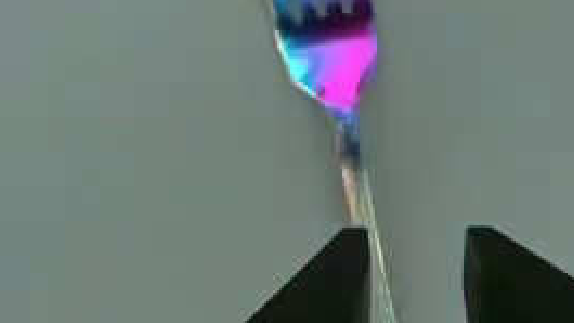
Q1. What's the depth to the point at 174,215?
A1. 188mm

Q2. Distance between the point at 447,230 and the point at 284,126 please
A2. 53mm

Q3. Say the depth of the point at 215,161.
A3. 184mm

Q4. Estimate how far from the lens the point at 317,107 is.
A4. 179mm

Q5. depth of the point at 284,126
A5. 181mm

